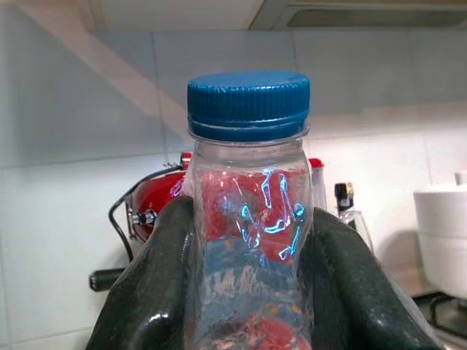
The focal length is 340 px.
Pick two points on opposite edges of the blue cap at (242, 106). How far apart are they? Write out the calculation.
Physical size ≈ 2.7 cm
Opposite edges: (188, 108), (310, 104)
Apparent size = √((310 - 188)² + (108 - 104)²) = 122 px
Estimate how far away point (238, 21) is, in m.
0.601
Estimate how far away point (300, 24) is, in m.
0.644
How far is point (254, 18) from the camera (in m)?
0.598
